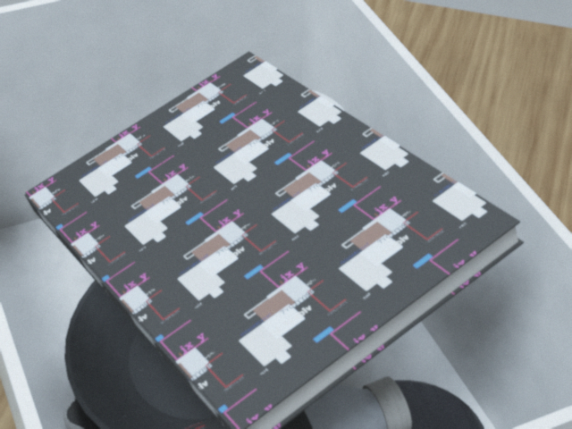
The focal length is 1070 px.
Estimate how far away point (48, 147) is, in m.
0.708
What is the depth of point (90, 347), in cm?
62.9
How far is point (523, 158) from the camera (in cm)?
80.2
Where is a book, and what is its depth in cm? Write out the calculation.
Position in the image: (268, 239)
Endpoints: (134, 324), (382, 135)
Apparent size = √((382 - 134)² + (324 - 135)²) = 312 px
Physical size ≈ 15.6 cm
Depth = focal length · physical size / apparent size = 1070 · 15.6 / 312 = 53.5 cm
